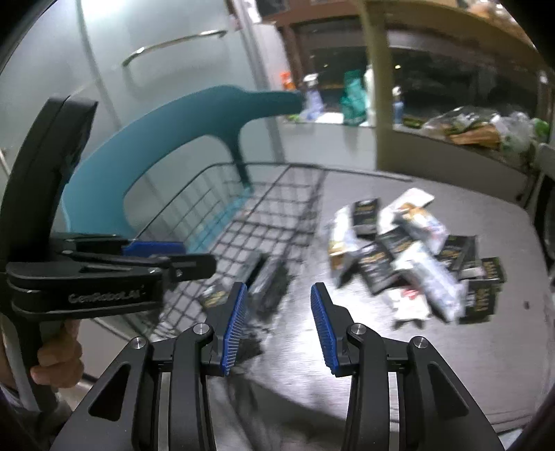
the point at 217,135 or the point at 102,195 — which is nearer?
the point at 102,195

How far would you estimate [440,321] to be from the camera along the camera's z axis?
0.679 feet

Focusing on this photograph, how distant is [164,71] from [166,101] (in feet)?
0.43

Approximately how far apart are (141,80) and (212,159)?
0.49 metres

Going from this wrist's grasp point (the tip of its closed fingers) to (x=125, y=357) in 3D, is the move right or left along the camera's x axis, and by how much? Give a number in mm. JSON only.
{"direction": "left", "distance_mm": 58}

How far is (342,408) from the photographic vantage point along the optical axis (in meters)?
0.19

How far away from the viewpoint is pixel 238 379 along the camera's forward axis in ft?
0.78

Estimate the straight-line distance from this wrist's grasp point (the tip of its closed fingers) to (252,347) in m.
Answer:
0.18

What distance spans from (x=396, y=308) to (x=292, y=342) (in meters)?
0.15

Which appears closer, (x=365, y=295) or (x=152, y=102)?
(x=365, y=295)

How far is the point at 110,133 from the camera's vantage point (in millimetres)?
484

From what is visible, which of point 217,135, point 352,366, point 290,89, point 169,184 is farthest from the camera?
point 290,89

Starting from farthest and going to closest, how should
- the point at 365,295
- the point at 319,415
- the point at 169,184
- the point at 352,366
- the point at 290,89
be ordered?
1. the point at 290,89
2. the point at 169,184
3. the point at 365,295
4. the point at 319,415
5. the point at 352,366

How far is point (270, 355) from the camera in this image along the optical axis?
25.5 cm

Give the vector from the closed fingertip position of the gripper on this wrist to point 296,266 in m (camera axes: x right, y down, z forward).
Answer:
(0.031, 0.017, 0.213)

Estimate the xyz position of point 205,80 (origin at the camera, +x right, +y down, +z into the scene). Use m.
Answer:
(-0.302, -0.649, 0.713)

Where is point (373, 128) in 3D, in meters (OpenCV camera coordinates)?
(0.462, -0.499, 0.874)

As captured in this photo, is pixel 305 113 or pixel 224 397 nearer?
pixel 224 397

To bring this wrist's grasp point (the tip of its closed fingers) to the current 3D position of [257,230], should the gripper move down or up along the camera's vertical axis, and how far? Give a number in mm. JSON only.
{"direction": "up", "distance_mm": 43}

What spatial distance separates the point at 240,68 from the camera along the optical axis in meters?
0.84

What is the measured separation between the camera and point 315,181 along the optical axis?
480 mm

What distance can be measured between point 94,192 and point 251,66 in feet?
3.37

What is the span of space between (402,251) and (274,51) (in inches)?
48.75

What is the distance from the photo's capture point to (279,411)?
198 millimetres

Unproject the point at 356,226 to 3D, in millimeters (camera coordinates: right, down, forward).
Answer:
(128, -11, 328)

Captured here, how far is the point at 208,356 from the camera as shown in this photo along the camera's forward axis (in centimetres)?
6.7

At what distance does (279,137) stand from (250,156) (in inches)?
8.52
